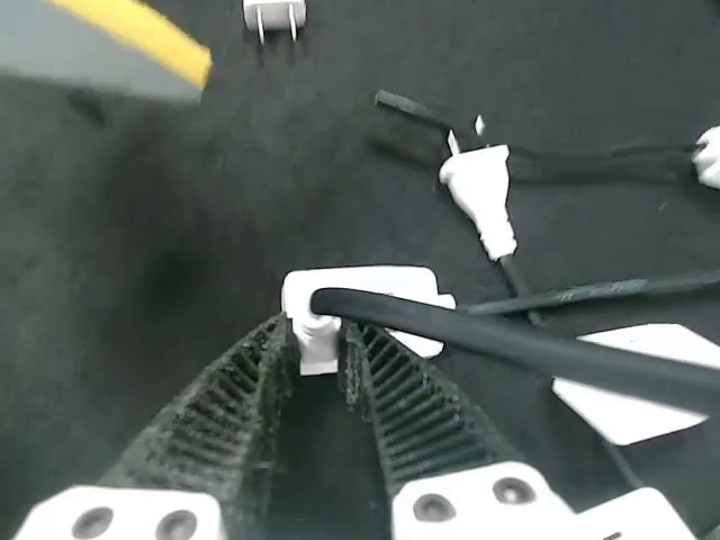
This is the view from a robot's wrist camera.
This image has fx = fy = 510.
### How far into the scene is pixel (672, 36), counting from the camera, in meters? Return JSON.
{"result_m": 0.231}

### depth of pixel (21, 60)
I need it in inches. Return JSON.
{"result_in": 4.1}

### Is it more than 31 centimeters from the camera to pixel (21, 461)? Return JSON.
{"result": false}

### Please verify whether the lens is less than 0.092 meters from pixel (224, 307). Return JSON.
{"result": false}

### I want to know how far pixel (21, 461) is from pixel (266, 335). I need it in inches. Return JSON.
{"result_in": 3.6}

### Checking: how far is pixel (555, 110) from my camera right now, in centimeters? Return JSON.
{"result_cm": 21.2}

